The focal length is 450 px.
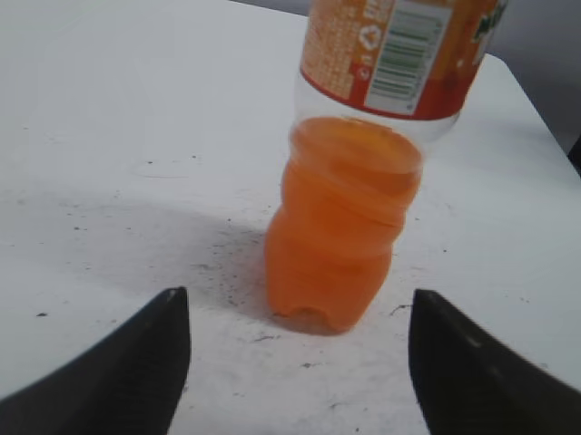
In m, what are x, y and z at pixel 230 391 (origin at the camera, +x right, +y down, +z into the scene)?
(-0.023, 0.071, 0.169)

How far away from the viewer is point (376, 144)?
15.4 centimetres

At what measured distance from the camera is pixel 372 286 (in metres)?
0.19

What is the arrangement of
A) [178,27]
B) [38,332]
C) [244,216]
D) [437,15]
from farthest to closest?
[178,27] → [244,216] → [38,332] → [437,15]

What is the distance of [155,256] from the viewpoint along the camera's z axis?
0.722 ft

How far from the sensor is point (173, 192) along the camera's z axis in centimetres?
26.2

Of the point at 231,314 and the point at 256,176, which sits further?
the point at 256,176

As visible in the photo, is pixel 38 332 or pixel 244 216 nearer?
pixel 38 332

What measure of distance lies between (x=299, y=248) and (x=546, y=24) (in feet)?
2.04

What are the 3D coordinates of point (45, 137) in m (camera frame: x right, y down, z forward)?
(-0.158, -0.042, 0.291)

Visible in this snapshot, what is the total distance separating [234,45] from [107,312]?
355mm

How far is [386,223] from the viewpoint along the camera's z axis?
0.573 ft

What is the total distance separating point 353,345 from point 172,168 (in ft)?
0.52

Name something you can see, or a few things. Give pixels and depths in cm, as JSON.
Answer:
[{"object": "bottle", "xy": [349, 218], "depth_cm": 16.9}]

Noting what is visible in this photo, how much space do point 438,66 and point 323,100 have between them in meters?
0.04

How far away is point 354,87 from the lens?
0.458 feet

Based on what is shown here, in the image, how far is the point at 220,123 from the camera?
0.34 m

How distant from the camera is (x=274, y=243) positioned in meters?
0.20
